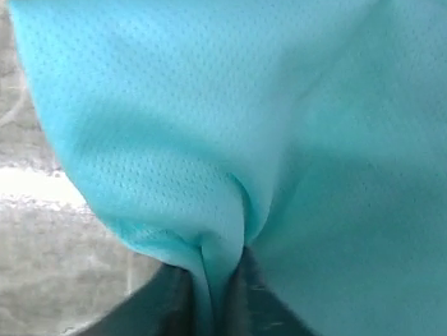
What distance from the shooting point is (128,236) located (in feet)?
0.429

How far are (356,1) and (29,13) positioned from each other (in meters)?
0.074

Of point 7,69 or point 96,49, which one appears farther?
point 7,69

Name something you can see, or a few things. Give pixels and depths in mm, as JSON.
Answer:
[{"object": "teal t-shirt", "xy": [404, 117], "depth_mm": 130}]

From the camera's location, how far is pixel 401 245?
14.0cm

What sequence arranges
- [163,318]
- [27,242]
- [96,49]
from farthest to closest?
1. [27,242]
2. [96,49]
3. [163,318]

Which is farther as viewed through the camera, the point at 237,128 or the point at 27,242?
the point at 27,242

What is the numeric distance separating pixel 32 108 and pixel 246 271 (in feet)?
0.254

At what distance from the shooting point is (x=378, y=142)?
13.2 centimetres

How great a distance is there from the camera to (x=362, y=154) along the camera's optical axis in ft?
0.439

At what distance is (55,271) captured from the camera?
0.159 m

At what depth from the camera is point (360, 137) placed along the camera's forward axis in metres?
0.132

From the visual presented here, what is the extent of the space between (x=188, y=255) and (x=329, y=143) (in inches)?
1.88

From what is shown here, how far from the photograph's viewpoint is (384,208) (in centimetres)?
13.8

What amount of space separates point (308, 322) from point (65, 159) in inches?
3.33

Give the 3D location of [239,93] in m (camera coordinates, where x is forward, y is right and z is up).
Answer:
(0.115, 0.004, 0.017)

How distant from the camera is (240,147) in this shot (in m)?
0.121

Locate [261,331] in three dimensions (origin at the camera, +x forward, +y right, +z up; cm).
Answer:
(8.2, 0.6, -2.7)
